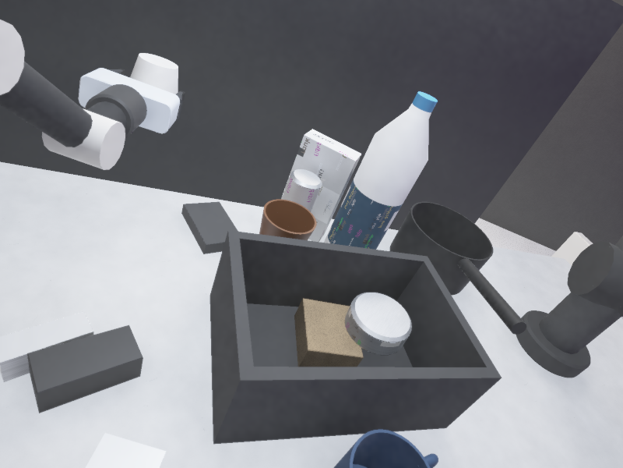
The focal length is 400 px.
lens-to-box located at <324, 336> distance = 50.8 centimetres
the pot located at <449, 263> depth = 69.2 centimetres
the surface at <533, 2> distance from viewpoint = 94.0 centimetres
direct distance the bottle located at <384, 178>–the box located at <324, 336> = 24.0 centimetres
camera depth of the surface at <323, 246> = 52.5 centimetres
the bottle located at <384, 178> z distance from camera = 57.5 centimetres
